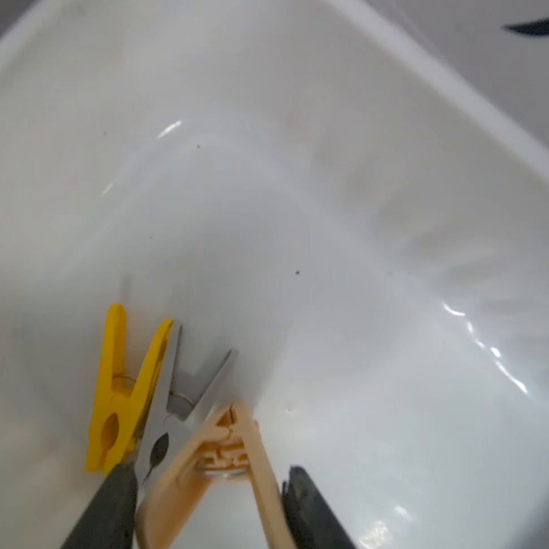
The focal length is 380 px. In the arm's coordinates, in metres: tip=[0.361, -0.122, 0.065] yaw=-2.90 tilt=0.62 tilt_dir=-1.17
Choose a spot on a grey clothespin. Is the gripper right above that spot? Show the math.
Grey clothespin: pixel (160, 434)
Going straight down, the gripper lands at: (231, 449)
Error right in the image ≈ -0.027 m
Error up in the image ≈ 0.000 m
Image right, in the arm's axes = (cos(yaw), sin(yaw)) = (cos(-2.90), sin(-2.90)) = (-0.971, -0.239)
Image up, in the arm's axes = (-sin(yaw), cos(yaw)) = (0.239, -0.971)
Move = error right · image right + error up · image up = -0.027 · (-0.971, -0.239) + 0.000 · (0.239, -0.971) = (0.026, 0.006) m
Goal = tip + move = (0.361, -0.122) + (0.026, 0.006) = (0.387, -0.116) m
Length of the move = √(0.026² + 0.006²) = 0.027 m
Lined up (within 0.02 m)? 0.027 ≥ 0.02, so no
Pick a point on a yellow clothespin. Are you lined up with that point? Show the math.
Yellow clothespin: pixel (123, 394)
Going straight down, the gripper lands at: (231, 449)
Error right in the image ≈ -0.041 m
Error up in the image ≈ 0.013 m
Image right, in the arm's axes = (cos(yaw), sin(yaw)) = (cos(-2.90), sin(-2.90)) = (-0.971, -0.239)
Image up, in the arm's axes = (-sin(yaw), cos(yaw)) = (0.239, -0.971)
Move = error right · image right + error up · image up = -0.041 · (-0.971, -0.239) + 0.013 · (0.239, -0.971) = (0.043, -0.003) m
Goal = tip + move = (0.361, -0.122) + (0.043, -0.003) = (0.404, -0.125) m
Length of the move = √(0.043² + (-0.003)²) = 0.043 m
Lined up (within 0.02 m)? 0.043 ≥ 0.02, so no
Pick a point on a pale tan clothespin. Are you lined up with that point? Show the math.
Pale tan clothespin: pixel (202, 454)
Going straight down, the gripper lands at: (231, 449)
Error right in the image ≈ -0.010 m
Error up in the image ≈ -0.002 m
Image right, in the arm's axes = (cos(yaw), sin(yaw)) = (cos(-2.90), sin(-2.90)) = (-0.971, -0.239)
Image up, in the arm's axes = (-sin(yaw), cos(yaw)) = (0.239, -0.971)
Move = error right · image right + error up · image up = -0.010 · (-0.971, -0.239) + (-0.002) · (0.239, -0.971) = (0.009, 0.004) m
Goal = tip + move = (0.361, -0.122) + (0.009, 0.004) = (0.370, -0.118) m
Length of the move = √(0.009² + 0.004²) = 0.010 m
Lined up (within 0.02 m)? 0.010 < 0.02, so yes
